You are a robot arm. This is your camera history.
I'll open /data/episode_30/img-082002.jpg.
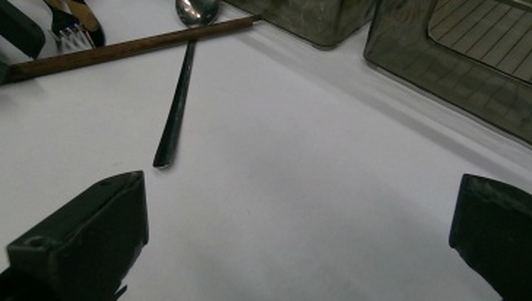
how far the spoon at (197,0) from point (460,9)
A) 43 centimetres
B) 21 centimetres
B
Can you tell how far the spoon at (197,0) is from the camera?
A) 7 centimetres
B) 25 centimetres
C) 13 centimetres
B
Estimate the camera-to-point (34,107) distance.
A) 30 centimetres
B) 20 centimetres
B
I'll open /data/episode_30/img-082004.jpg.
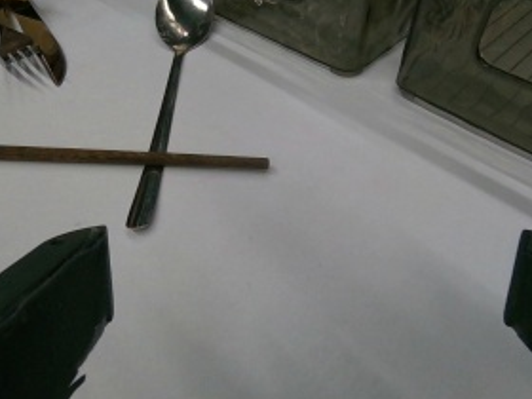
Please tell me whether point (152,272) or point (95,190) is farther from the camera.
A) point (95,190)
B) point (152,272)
A
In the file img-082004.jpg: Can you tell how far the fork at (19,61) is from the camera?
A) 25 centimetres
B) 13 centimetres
A
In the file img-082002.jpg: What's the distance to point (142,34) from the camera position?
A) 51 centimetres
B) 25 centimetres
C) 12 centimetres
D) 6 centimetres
B
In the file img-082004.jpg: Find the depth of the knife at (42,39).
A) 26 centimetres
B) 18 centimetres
A
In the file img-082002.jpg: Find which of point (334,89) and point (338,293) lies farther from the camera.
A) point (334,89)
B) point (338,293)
A
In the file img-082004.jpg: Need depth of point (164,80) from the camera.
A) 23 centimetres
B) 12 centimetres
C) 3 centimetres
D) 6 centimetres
A
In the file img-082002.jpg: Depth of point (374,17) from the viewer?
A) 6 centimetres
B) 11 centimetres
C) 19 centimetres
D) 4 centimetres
C
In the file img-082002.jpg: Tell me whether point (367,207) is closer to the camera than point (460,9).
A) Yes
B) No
A
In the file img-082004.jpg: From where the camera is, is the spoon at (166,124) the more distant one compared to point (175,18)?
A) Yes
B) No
B
